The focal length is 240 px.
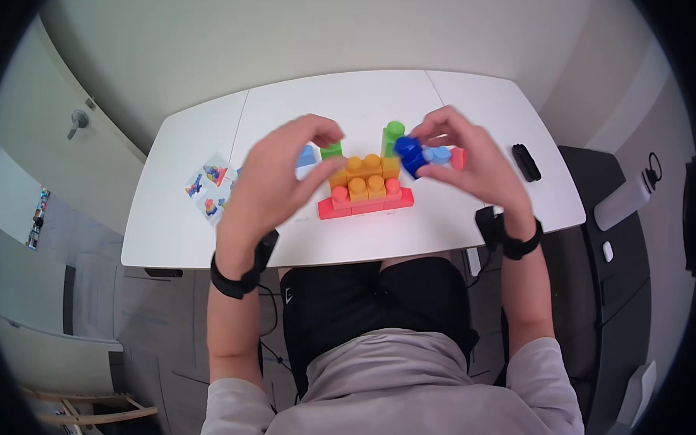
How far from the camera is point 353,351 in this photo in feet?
1.233

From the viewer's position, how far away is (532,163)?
19.24 inches

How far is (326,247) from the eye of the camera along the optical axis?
0.485 metres

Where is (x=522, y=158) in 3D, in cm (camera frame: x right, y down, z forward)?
(47.8, -15.8, 50.5)

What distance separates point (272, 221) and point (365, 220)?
0.282m

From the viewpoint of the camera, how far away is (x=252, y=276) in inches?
10.22

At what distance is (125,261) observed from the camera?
1.576ft

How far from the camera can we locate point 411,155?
264 mm

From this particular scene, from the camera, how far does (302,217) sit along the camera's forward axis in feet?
1.591

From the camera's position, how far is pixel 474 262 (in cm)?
113.1

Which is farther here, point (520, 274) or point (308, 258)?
point (308, 258)

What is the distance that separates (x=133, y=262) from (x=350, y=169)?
684mm

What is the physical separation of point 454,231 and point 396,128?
10.26 inches

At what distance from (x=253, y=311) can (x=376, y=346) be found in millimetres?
217

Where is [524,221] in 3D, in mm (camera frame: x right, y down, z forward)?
(211, 5, 227)

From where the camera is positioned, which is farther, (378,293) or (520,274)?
(378,293)

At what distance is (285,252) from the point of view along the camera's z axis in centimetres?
48.5

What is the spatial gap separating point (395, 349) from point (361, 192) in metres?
0.279

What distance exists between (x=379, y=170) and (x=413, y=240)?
6.54 inches

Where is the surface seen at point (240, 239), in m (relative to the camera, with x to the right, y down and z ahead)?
(-0.108, 0.022, 0.221)
